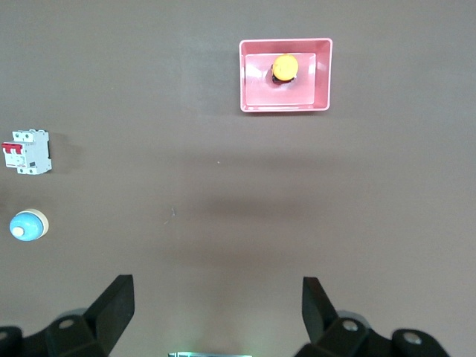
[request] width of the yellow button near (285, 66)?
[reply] 0.038 m.
